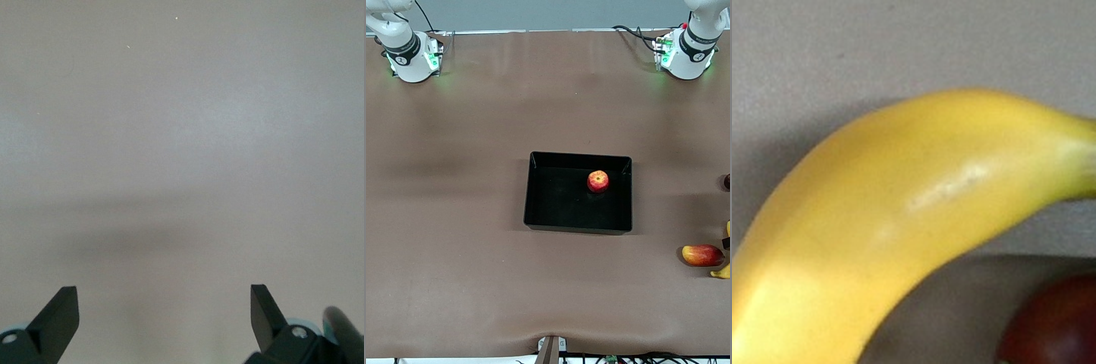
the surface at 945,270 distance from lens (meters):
0.17
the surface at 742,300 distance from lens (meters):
0.13
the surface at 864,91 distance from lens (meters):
0.17
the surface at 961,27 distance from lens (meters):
0.17
